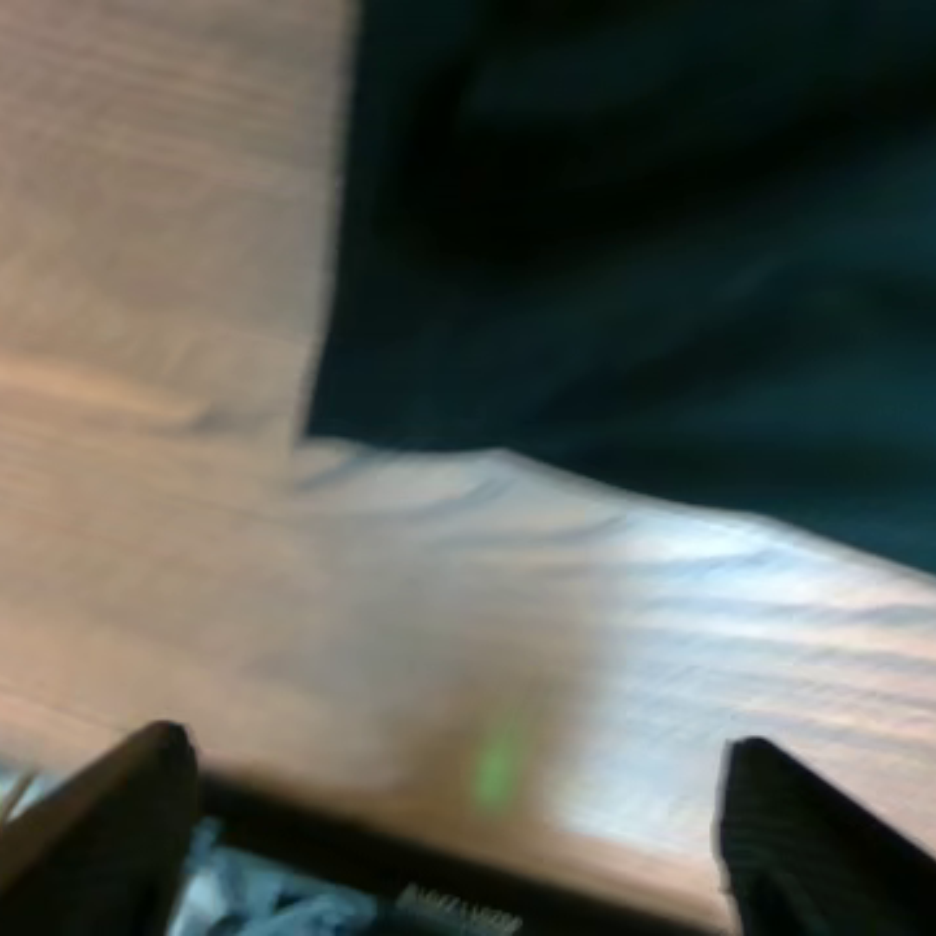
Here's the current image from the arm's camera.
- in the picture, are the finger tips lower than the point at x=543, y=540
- Yes.
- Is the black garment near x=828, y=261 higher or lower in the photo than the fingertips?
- Higher.
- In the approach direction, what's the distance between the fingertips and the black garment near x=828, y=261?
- 2.9 inches.
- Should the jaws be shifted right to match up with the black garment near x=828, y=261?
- Yes.
